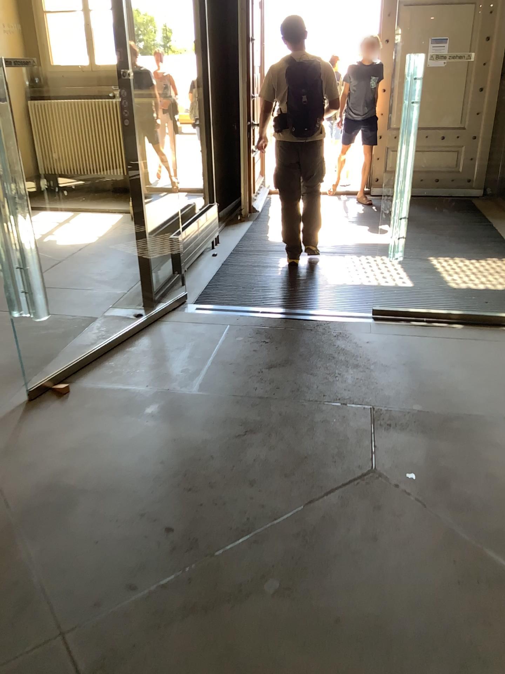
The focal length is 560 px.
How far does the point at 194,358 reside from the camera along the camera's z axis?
3164 millimetres

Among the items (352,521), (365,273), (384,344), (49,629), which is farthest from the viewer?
(365,273)

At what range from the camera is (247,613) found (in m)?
1.66

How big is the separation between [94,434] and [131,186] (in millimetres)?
1723

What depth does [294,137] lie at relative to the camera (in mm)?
4141

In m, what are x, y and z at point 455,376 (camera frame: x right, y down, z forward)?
(1.05, 0.24, 2.90)

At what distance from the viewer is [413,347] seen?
10.6ft

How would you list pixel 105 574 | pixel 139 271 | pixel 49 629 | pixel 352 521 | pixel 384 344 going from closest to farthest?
1. pixel 49 629
2. pixel 105 574
3. pixel 352 521
4. pixel 384 344
5. pixel 139 271

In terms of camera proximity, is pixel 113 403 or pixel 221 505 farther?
pixel 113 403

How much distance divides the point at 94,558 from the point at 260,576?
556mm

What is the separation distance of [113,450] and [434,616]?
1.40m

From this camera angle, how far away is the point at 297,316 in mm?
3674

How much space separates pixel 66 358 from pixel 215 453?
1238 mm

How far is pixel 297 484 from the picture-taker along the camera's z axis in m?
2.18

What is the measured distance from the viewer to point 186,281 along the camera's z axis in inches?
169

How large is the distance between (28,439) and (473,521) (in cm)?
185

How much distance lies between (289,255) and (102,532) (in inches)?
116

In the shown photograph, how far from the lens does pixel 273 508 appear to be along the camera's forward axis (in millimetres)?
2061

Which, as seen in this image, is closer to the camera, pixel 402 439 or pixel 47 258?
pixel 402 439

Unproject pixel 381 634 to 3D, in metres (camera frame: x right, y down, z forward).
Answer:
(0.37, 0.87, 1.59)

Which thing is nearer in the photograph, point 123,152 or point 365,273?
point 123,152

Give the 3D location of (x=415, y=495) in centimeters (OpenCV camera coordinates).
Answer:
(62, 62, 211)

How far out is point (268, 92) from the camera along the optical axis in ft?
13.8
